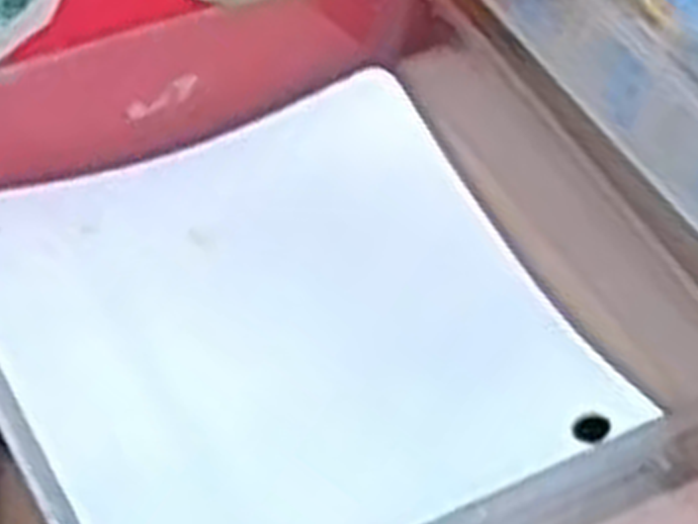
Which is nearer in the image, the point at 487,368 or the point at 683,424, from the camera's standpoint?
the point at 683,424

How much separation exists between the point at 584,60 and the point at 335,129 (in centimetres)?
17.6

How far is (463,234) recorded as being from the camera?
854 millimetres

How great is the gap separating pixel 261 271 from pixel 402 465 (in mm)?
127

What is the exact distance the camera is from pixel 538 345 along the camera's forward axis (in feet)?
2.756

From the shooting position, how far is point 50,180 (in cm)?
80.2

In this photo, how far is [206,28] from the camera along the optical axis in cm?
79.7

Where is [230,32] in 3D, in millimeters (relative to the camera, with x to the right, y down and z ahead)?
(-61, -119, 804)

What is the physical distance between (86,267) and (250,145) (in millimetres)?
120

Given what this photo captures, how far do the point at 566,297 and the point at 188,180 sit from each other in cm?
21.1

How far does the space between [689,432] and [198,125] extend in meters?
0.307

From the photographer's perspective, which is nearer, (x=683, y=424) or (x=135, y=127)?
(x=683, y=424)

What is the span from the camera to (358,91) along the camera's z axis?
2.794 feet

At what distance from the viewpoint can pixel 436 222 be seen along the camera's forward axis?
854mm

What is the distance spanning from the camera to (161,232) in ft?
2.690

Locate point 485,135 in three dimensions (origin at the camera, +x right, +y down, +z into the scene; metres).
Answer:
(0.071, -0.066, 0.817)

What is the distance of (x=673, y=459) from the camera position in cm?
67.5

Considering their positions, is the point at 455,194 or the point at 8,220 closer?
the point at 8,220

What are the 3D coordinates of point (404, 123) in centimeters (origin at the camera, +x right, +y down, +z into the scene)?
(3.0, -7.6, 85.7)

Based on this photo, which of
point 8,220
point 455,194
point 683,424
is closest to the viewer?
point 683,424

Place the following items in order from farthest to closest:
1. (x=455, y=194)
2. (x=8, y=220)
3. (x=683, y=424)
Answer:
(x=455, y=194) > (x=8, y=220) > (x=683, y=424)

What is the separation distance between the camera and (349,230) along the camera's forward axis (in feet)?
2.791

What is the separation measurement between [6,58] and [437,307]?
264 mm
